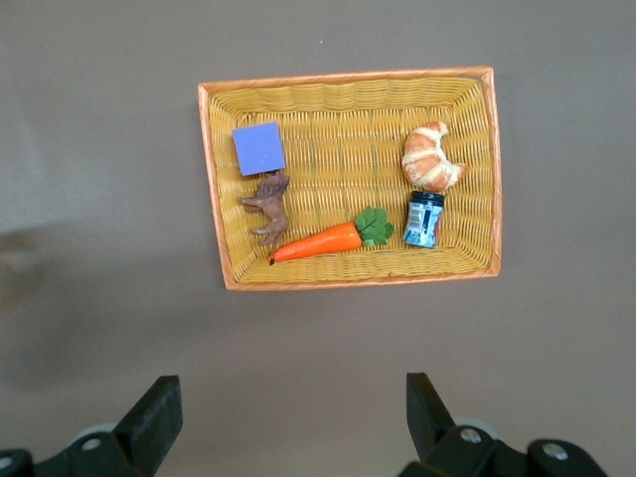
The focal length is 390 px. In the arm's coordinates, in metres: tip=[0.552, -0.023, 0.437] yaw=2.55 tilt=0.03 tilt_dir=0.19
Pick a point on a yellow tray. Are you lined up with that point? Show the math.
Yellow tray: at (348, 278)
Where the gripper would land: (316, 243)
Error right in the image: about 0.045 m
Error up in the image: about -0.046 m
Image right, in the arm's axes = (cos(yaw), sin(yaw)) = (cos(2.55), sin(2.55)) = (-0.830, 0.558)
Image up, in the arm's axes = (-sin(yaw), cos(yaw)) = (-0.558, -0.830)
Move = error right * image right + error up * image up = 0.045 * (-0.830, 0.558) + (-0.046) * (-0.558, -0.830) = (-0.012, 0.063) m
Goal = tip + move = (0.552, -0.023) + (-0.012, 0.063) = (0.540, 0.040) m
Distance to move = sqrt((-0.012)^2 + 0.063^2) = 0.064 m
Lined up (within 0.02 m)? 0.064 >= 0.02, so no
